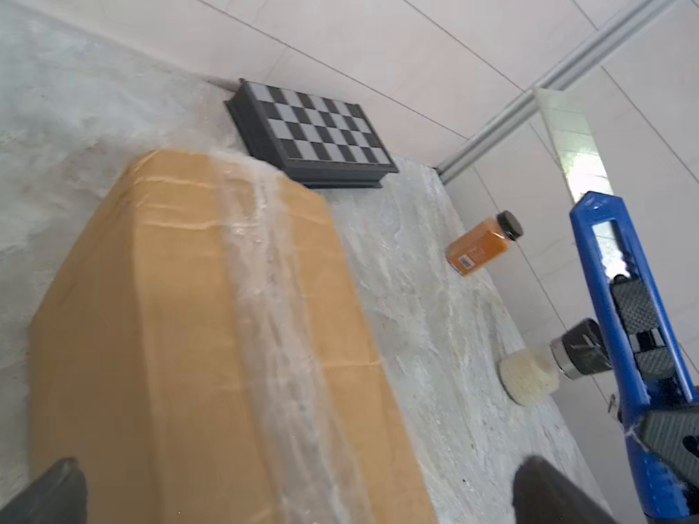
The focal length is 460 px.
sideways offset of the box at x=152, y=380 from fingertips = Left by 4.8 centimetres
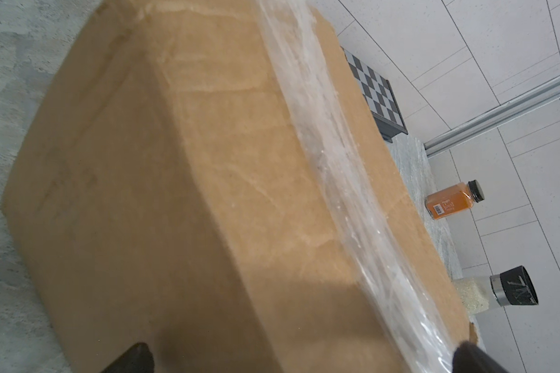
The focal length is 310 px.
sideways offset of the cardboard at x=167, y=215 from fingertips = Left by 3.7 centimetres
